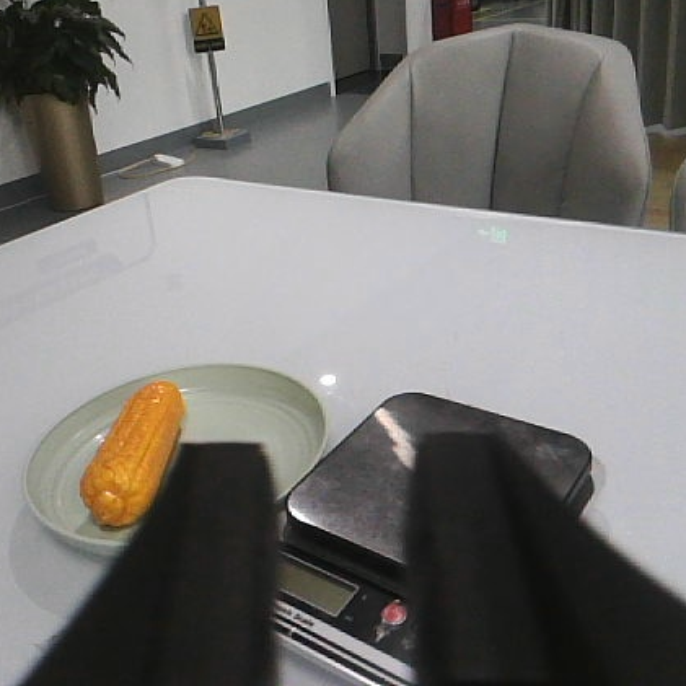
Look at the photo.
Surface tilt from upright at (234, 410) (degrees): 82 deg
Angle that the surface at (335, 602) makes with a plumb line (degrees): 90 deg
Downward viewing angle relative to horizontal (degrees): 28 deg
